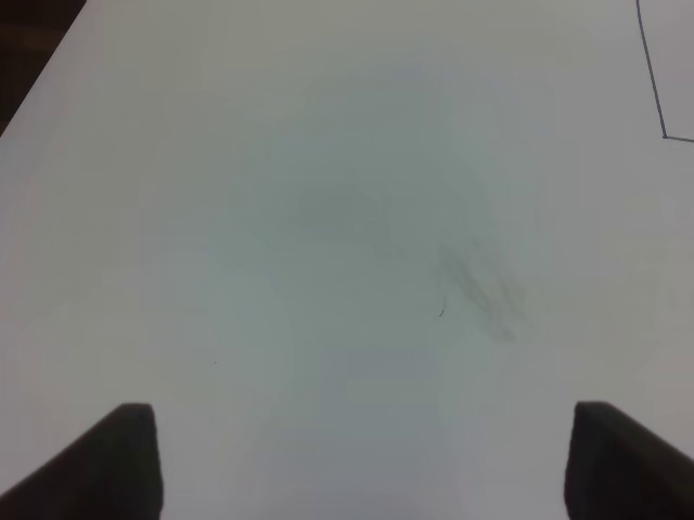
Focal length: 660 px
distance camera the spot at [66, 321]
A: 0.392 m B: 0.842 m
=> A
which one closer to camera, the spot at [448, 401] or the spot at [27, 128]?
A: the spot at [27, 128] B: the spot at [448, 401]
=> B
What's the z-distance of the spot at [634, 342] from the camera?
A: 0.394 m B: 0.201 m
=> A
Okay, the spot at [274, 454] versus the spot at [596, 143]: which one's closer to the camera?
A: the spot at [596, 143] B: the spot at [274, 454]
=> B
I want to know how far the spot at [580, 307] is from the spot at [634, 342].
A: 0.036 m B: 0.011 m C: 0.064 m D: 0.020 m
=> A
